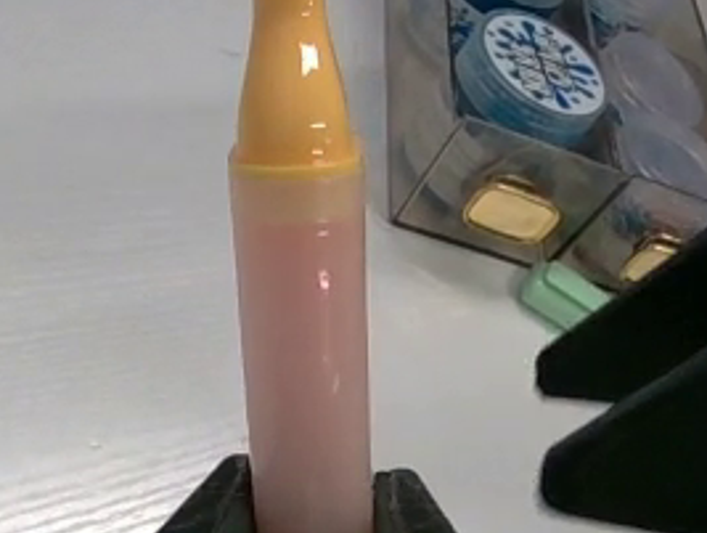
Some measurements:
Distance between the uncapped marker @ (303, 383) and the spot at (141, 213) please
I need it in centimeters. -> about 29.3 cm
Give an estimate of the distance between the spot at (54, 178) and the spot at (43, 80). I need it in centimeters. -> about 5.0 cm
Is the spot at (353, 393) or the spot at (43, 80) the nearer one? -> the spot at (353, 393)
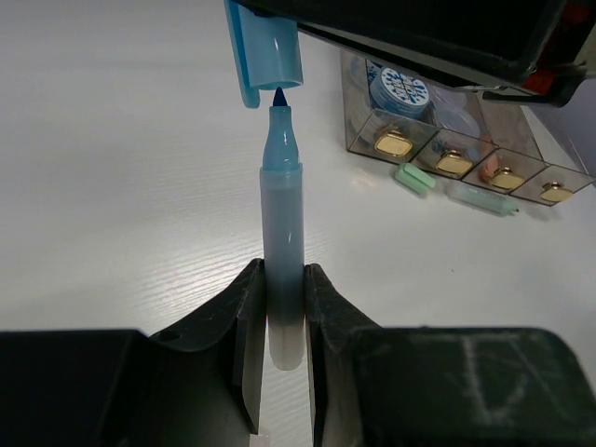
Distance between the organiser @ (549, 168) and the pale green stick @ (414, 177) please
I need it in centimeters. -> about 16.6 cm
Give an estimate of the distance between the spot at (419, 300) and the spot at (128, 88). I need it in centimeters. -> about 34.7 cm
Is the uncapped blue marker @ (282, 215) or the spot at (249, 174) the nearer one? -> the uncapped blue marker @ (282, 215)
